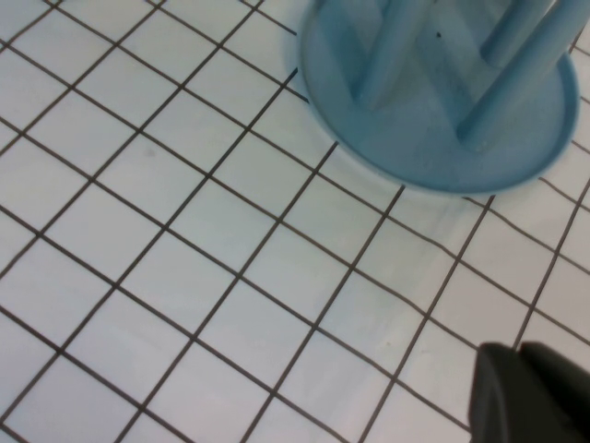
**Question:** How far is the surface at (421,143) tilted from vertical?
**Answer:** 89°.

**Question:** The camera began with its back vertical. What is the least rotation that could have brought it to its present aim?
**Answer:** 65°.

